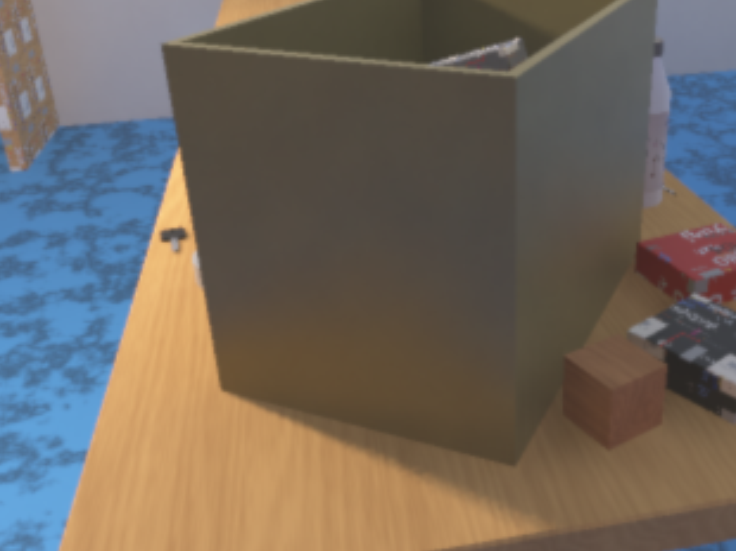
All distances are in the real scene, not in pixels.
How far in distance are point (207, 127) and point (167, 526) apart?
0.685 ft

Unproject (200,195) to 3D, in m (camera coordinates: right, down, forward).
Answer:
(-0.093, -0.045, 0.503)

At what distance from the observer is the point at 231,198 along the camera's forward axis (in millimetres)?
493

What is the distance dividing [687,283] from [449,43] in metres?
0.28

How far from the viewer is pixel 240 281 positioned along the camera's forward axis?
1.698 ft

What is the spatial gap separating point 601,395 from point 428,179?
0.16 m

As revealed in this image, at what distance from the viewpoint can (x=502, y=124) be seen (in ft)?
1.28

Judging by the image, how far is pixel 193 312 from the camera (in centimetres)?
66.4

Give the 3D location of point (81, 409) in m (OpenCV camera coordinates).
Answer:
(-0.553, 0.261, 1.799)

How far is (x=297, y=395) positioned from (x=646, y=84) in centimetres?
34.3

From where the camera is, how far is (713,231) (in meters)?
0.66

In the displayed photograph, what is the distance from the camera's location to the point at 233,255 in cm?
51.1

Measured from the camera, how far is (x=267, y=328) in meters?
0.52

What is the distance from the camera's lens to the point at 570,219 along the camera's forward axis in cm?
49.6

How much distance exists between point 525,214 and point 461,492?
0.508 ft

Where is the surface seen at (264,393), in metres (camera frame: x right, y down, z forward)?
(-0.062, 0.072, 0.550)

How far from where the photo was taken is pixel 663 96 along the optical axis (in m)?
0.73
